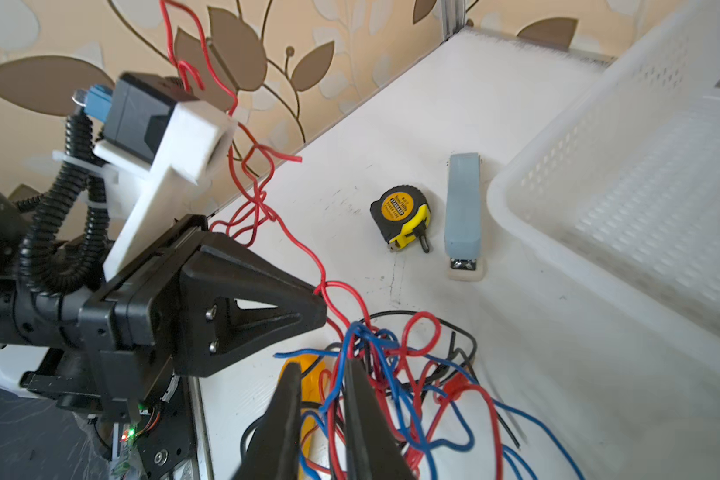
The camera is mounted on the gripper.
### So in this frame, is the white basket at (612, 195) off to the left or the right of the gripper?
Right

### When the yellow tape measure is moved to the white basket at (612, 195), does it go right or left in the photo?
Right

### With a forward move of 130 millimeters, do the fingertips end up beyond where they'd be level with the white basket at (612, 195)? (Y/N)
N

